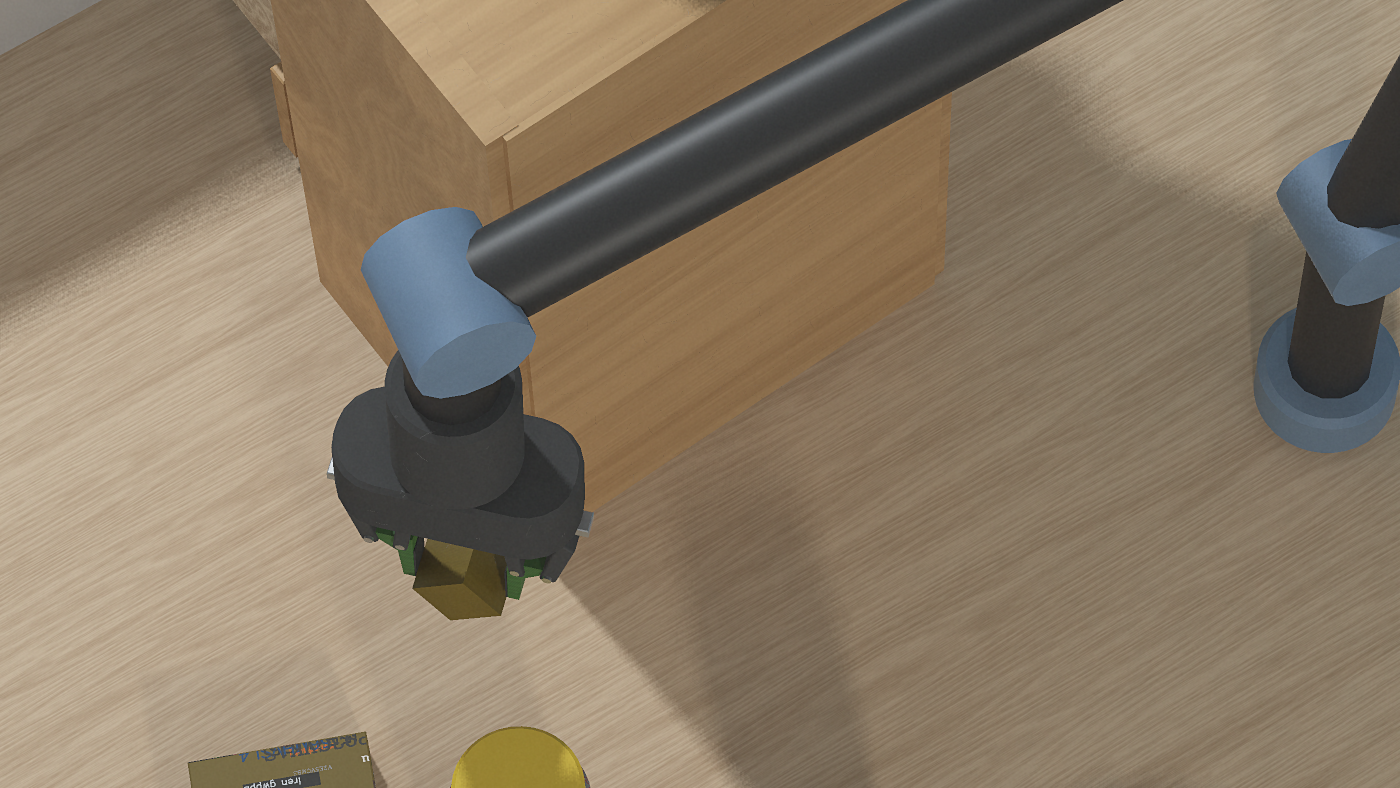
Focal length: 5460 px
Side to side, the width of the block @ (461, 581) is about 0.04 metres.
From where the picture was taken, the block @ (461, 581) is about 2.50 metres away.
